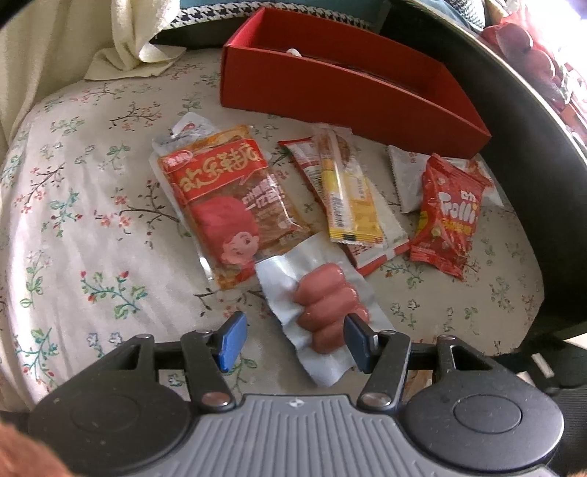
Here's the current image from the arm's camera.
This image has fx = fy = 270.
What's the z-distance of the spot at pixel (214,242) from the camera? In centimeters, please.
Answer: ~16 cm
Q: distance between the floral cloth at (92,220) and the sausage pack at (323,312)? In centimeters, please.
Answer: ~17 cm
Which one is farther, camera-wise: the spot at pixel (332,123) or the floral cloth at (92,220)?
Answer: the spot at pixel (332,123)
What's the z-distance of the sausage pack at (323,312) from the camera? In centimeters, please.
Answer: ~16 cm
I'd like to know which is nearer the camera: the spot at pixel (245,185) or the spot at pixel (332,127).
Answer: the spot at pixel (245,185)
